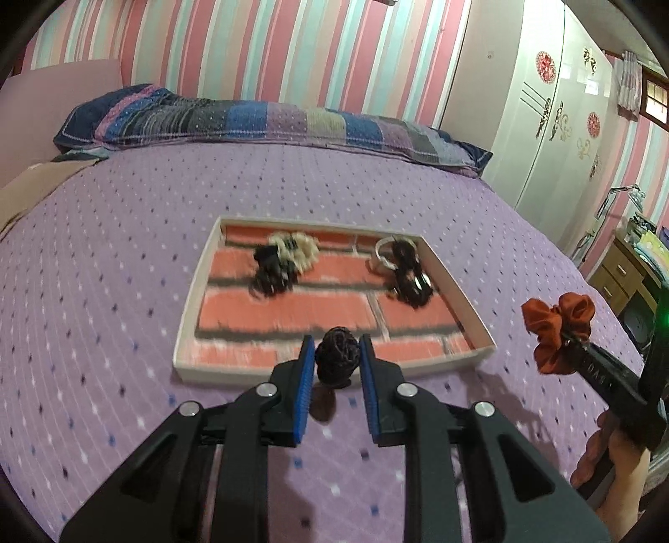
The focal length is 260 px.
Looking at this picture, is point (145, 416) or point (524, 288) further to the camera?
point (524, 288)

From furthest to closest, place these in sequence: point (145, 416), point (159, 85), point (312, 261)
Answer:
point (159, 85), point (312, 261), point (145, 416)

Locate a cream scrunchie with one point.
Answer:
(302, 247)

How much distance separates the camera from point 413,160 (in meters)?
1.061

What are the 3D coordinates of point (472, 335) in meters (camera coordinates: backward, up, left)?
(-0.292, -0.079, -0.177)

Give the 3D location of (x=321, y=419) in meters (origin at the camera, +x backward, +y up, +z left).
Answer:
(-0.190, -0.121, 0.011)

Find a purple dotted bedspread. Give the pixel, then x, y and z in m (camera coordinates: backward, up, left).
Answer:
(125, 250), at (-0.294, 0.036, 0.318)

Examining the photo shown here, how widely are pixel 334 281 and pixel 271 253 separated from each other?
9.1 cm

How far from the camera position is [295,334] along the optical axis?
25.8cm

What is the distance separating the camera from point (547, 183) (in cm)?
124.4

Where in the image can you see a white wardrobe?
[556,109]

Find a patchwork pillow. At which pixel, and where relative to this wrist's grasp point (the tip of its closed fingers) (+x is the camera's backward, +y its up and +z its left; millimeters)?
[259,121], offset (-718, 630, 293)

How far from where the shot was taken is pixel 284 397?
7.3 centimetres

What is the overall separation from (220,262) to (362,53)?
1628mm

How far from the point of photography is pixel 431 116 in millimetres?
1485

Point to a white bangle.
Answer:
(383, 255)

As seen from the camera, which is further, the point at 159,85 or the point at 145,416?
the point at 159,85

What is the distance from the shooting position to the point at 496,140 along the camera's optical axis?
41.40 inches

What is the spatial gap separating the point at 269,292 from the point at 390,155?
0.961 metres

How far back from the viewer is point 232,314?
0.845 ft

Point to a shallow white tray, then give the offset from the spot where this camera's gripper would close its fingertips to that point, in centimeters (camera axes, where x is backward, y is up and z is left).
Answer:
[259, 374], offset (-5.3, -4.3, 5.8)

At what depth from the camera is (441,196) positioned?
2.492ft

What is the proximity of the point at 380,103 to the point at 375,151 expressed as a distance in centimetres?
73.4
